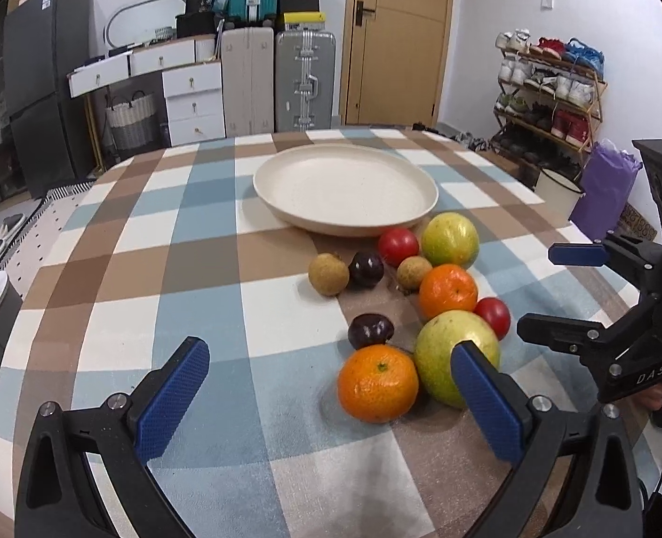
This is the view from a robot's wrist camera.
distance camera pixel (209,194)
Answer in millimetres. About 343 mm.
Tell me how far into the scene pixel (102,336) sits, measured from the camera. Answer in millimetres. About 166 mm.
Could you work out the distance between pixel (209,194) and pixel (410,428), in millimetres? About 341 mm.
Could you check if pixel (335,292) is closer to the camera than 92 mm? No.
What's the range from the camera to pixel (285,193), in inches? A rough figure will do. About 13 in.
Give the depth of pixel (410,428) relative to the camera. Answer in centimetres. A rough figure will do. About 15 cm.
